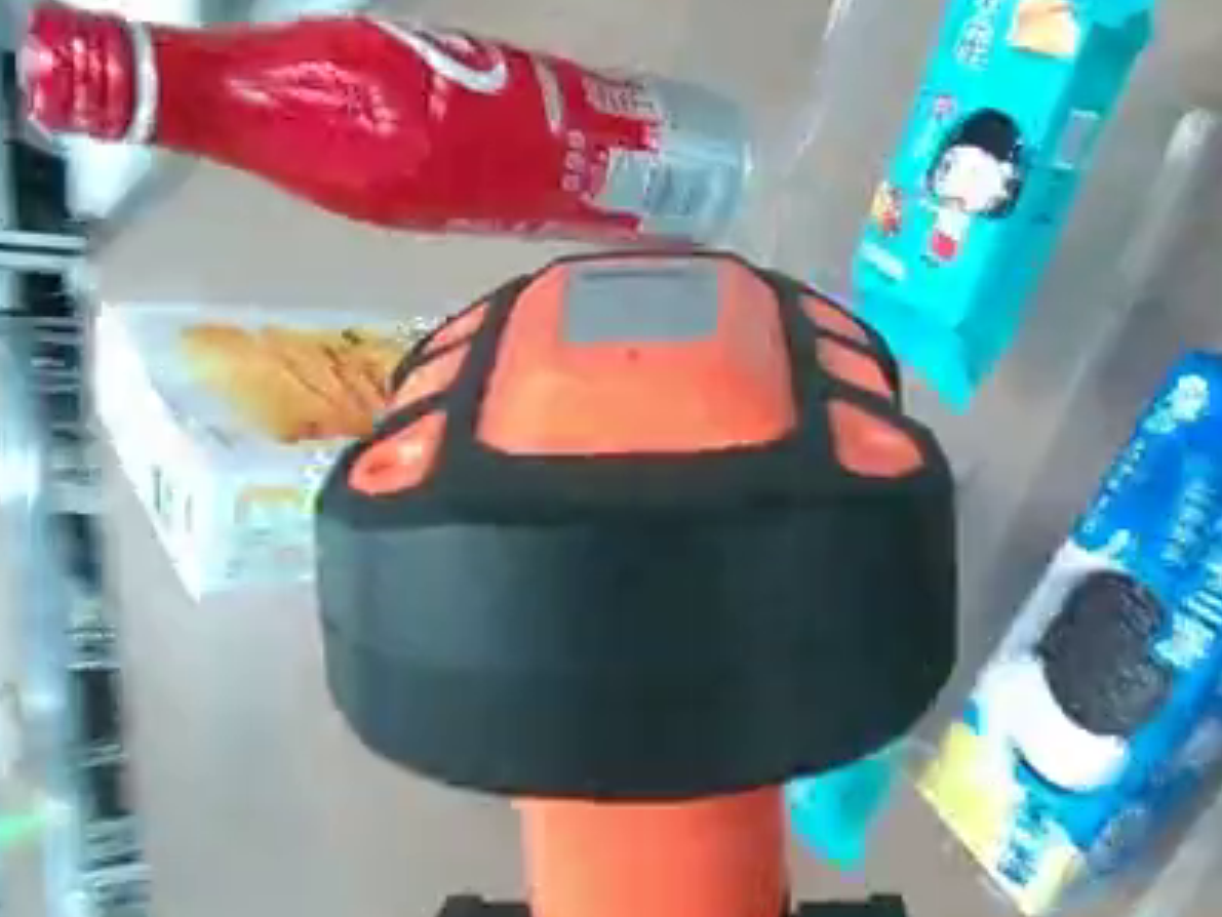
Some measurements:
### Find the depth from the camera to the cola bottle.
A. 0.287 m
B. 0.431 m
A.

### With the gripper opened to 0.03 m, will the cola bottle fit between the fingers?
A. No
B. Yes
A.

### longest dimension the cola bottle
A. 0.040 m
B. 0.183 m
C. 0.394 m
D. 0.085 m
B.

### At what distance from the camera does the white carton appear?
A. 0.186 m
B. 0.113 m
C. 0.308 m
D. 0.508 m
C.

